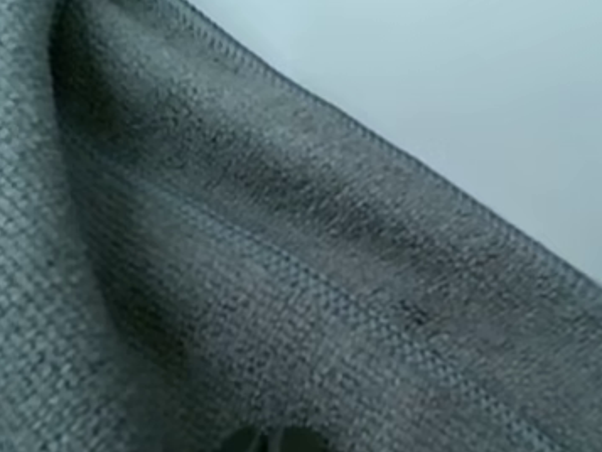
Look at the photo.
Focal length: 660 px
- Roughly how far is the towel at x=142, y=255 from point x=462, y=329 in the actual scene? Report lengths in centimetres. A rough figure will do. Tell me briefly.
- About 6 cm apart.
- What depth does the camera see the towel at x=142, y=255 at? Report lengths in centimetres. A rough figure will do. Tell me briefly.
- It's 13 cm away.
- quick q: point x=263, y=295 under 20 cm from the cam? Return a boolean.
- True
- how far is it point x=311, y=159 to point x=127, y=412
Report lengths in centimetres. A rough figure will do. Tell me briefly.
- roughly 6 cm
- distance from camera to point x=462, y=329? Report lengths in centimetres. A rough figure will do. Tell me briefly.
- It's roughly 12 cm from the lens.
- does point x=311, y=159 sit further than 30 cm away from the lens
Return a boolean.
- False
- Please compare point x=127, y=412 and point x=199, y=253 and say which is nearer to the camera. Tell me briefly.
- The closer one is point x=127, y=412.
